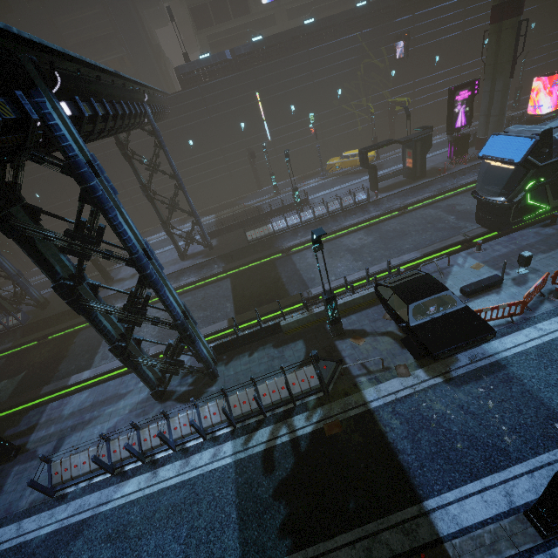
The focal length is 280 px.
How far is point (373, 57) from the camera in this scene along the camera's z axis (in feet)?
101

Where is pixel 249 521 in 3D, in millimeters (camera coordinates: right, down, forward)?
(-849, 7058, 8109)

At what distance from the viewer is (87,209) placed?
32.3 m

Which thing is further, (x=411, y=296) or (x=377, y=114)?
(x=377, y=114)

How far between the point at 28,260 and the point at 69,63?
115ft

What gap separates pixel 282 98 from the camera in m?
30.9

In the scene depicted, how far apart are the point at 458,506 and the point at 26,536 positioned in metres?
13.7

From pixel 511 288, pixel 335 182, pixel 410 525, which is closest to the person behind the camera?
pixel 410 525

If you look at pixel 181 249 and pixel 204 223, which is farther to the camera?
pixel 204 223

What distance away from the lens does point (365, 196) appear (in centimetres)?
2358

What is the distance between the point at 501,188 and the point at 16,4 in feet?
179

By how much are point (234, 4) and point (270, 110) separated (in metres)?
19.5

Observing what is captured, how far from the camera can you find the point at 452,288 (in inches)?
520

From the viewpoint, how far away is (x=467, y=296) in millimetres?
12523

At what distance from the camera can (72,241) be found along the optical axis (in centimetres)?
841

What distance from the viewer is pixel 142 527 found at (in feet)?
28.7

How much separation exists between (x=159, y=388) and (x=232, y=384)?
10.7ft

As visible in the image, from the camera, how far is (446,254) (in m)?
16.7

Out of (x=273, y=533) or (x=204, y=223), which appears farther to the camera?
(x=204, y=223)

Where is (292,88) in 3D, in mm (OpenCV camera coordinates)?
(1486, -20943, 30672)

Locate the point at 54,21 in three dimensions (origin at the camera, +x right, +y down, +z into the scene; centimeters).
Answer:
(-2754, -3160, 3422)

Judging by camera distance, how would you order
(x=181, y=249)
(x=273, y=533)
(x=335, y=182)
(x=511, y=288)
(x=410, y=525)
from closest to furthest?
(x=410, y=525) → (x=273, y=533) → (x=511, y=288) → (x=181, y=249) → (x=335, y=182)

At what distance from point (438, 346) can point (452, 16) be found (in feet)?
131
